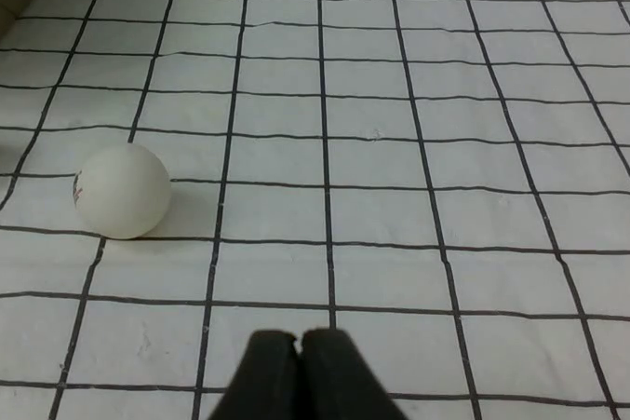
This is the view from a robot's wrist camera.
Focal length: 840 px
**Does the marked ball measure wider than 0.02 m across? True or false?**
true

